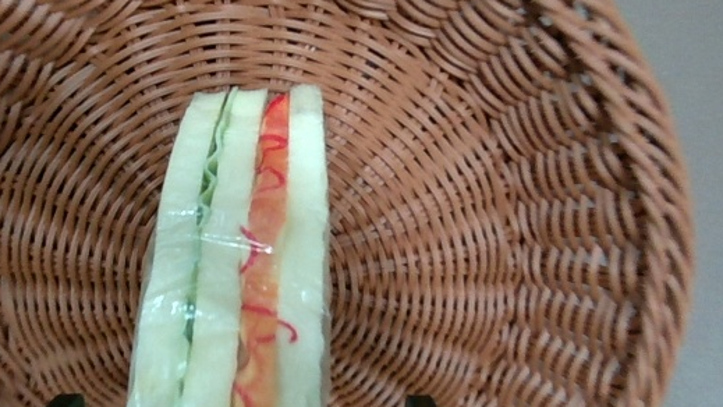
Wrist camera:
Relative to where the jaws point in the wrist view, the sandwich @ [245, 305] is 4 centimetres up.
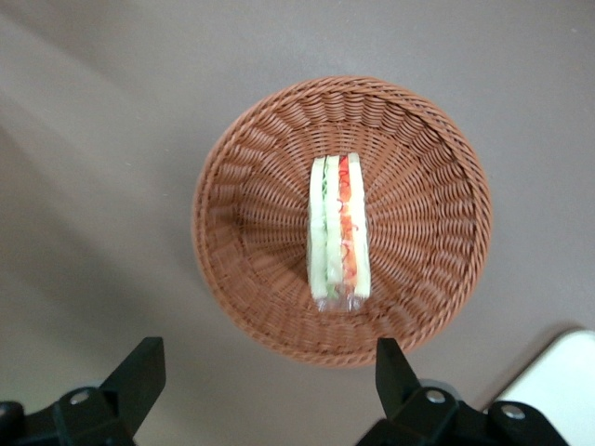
Relative to where the jaws point in the wrist view, the sandwich @ [341, 231] is 2 centimetres up.
